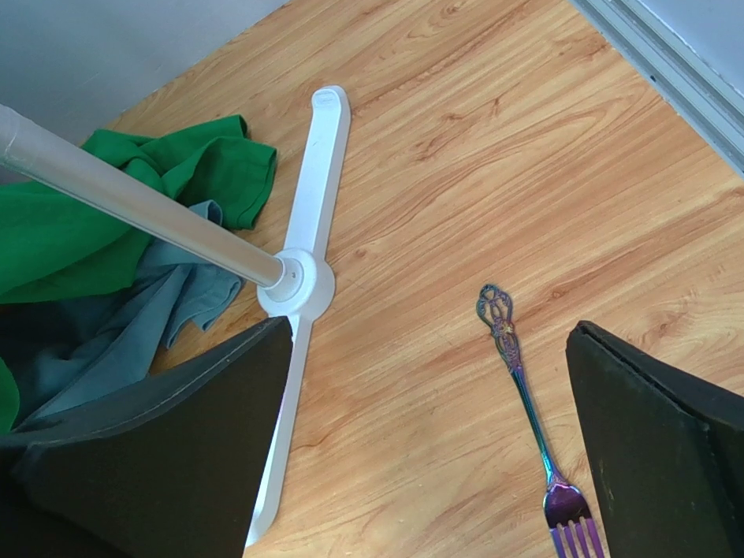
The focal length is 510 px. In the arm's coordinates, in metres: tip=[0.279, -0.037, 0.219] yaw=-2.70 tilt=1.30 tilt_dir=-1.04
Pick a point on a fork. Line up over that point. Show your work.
Fork: at (565, 506)
Spot straight below the gripper: (526, 418)
Offset right in the picture ≈ 0.019 m
Offset up in the picture ≈ -0.052 m
Picture right, in the arm's axes = (cos(yaw), sin(yaw)) = (cos(-2.70), sin(-2.70)) = (-0.904, -0.427)
Picture up, in the arm's axes = (-sin(yaw), cos(yaw)) = (0.427, -0.904)
Move = offset right * picture right + offset up * picture up = 0.019 * (-0.904, -0.427) + (-0.052) * (0.427, -0.904) = (-0.039, 0.039) m
Goal = tip + move = (0.279, -0.037) + (-0.039, 0.039) = (0.240, 0.002) m
Distance to move = sqrt((-0.039)^2 + 0.039^2) = 0.055 m
Already lined up (within 0.02 m)? 0.055 >= 0.02, so no
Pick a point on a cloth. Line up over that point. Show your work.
Cloth: at (26, 246)
Spot straight below the gripper: (526, 418)
Offset right in the picture ≈ -0.316 m
Offset up in the picture ≈ 0.111 m
Picture right, in the arm's axes = (cos(yaw), sin(yaw)) = (cos(-2.70), sin(-2.70)) = (-0.904, -0.427)
Picture up, in the arm's axes = (-sin(yaw), cos(yaw)) = (0.427, -0.904)
Move = offset right * picture right + offset up * picture up = -0.316 * (-0.904, -0.427) + 0.111 * (0.427, -0.904) = (0.333, 0.035) m
Goal = tip + move = (0.279, -0.037) + (0.333, 0.035) = (0.612, -0.002) m
Distance to move = sqrt(0.333^2 + 0.035^2) = 0.335 m
Already lined up (within 0.02 m)? 0.335 >= 0.02, so no
